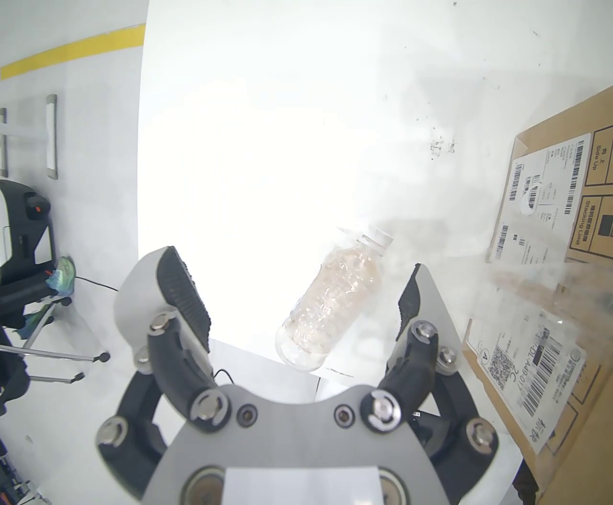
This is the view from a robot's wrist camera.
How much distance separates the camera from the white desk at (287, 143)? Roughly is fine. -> about 27 cm
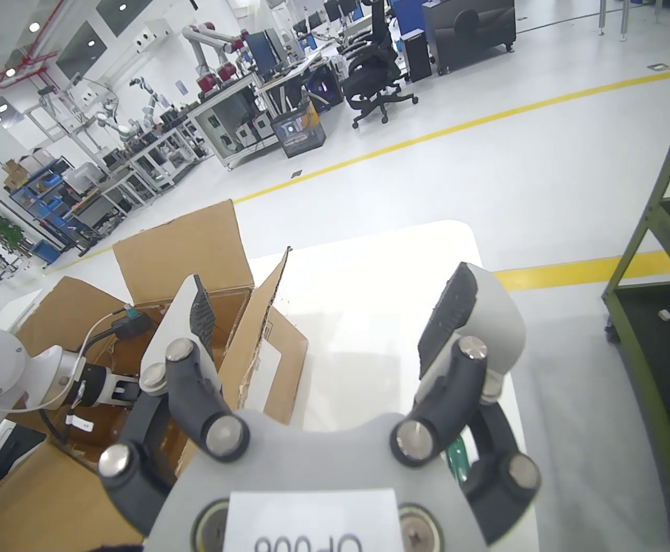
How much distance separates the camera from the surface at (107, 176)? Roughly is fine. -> about 457 cm
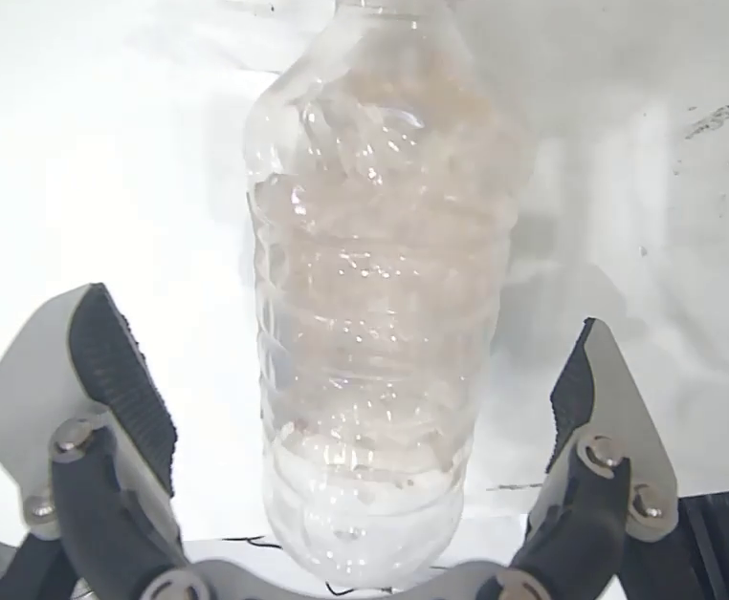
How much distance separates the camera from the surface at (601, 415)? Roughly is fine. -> about 10 cm
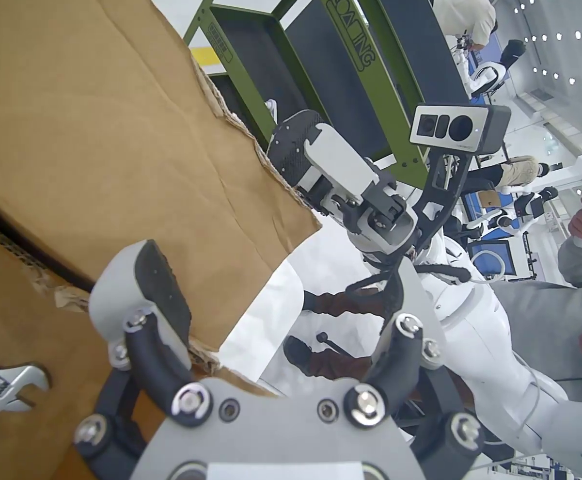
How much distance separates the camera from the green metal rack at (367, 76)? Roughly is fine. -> about 52 cm
